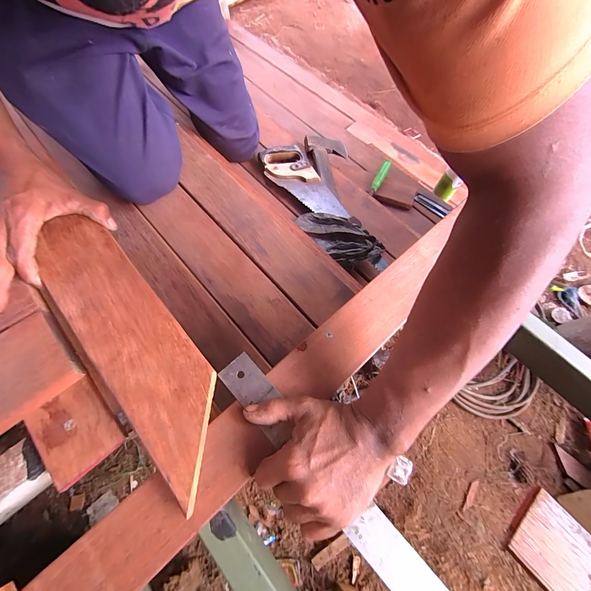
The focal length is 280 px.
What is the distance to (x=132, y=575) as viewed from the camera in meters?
0.230

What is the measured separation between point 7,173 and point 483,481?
49.94 inches

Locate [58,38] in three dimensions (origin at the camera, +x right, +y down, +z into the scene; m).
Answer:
(-0.292, -0.316, 0.342)

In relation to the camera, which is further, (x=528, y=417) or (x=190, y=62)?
(x=528, y=417)

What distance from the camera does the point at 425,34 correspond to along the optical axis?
157 mm

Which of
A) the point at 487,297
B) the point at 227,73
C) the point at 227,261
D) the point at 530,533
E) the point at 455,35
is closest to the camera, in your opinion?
the point at 455,35

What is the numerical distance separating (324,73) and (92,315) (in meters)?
1.826

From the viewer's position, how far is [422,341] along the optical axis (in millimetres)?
235

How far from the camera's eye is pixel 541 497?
10.17 inches

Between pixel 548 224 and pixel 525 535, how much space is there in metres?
0.268

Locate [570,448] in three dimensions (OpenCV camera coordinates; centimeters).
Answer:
(89.1, 49.4, 89.9)

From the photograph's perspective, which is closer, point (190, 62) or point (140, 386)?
point (140, 386)

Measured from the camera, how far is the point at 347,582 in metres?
0.768

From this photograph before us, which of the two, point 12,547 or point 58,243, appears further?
point 12,547

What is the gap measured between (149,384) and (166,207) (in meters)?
0.357

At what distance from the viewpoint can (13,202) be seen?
0.295 m

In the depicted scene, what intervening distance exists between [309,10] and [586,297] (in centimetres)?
241.2

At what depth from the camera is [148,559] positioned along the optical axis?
234 mm

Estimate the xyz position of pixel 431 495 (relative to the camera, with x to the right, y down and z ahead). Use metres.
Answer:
(0.411, 0.605, 0.839)

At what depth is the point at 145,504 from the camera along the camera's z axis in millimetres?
250

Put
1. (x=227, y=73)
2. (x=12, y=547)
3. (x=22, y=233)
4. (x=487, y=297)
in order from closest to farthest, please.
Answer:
(x=487, y=297) → (x=22, y=233) → (x=227, y=73) → (x=12, y=547)

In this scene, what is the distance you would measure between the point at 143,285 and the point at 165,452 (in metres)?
0.178

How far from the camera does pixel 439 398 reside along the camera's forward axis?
0.229 metres
